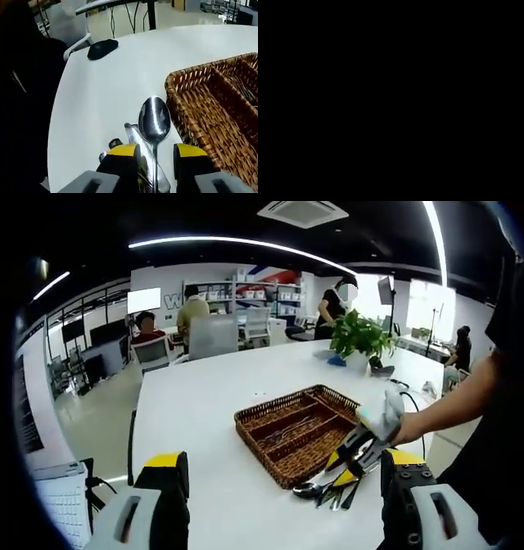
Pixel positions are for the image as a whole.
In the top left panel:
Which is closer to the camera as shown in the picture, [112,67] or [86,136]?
[86,136]

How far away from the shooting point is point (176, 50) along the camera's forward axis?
30.4cm

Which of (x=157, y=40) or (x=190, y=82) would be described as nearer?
(x=190, y=82)

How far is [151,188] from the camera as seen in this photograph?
0.113 metres

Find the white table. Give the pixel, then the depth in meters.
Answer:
(105, 89), 0.245 meters

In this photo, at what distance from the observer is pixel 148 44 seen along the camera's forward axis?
35.4 centimetres

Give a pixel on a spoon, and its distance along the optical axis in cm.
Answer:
(154, 121), 15.1 cm

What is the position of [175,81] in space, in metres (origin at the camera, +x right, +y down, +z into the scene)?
(0.066, -0.022, 0.170)

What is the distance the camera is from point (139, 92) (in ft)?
0.728

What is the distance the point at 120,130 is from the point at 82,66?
23.7 centimetres

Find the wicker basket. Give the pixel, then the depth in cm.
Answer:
(194, 85), 18.9 cm

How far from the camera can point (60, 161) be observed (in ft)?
0.514

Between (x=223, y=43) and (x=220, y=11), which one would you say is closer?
(x=223, y=43)

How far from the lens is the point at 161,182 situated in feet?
0.384

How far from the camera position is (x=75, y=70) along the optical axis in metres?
0.328

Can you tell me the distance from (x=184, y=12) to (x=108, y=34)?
3.019m

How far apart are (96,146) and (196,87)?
18.3cm

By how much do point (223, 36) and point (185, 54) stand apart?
0.228 m

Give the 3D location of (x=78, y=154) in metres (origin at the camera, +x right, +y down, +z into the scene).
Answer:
(-0.079, 0.084, 0.161)

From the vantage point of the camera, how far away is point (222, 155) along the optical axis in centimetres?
11.2
